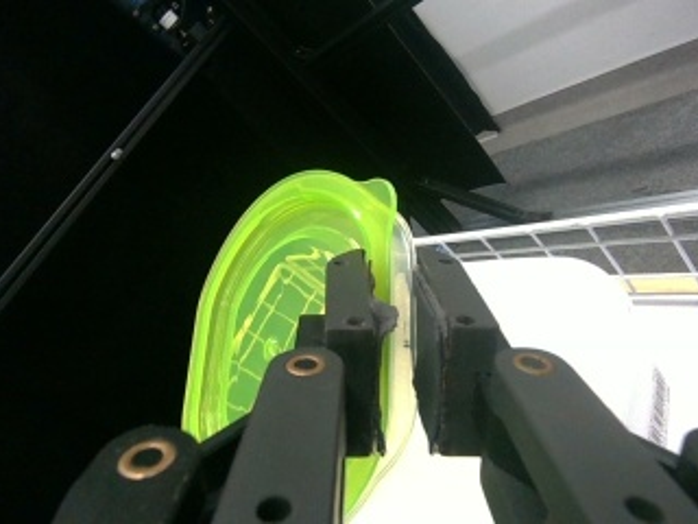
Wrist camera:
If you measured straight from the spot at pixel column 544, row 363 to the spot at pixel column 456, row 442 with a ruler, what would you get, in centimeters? About 2.1 centimeters.
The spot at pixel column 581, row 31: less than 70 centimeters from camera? Nope.
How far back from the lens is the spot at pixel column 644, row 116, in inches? About 56.8 inches.
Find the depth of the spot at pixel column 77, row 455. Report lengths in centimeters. About 99.1 centimeters.
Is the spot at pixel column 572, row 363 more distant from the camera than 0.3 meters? Nope.
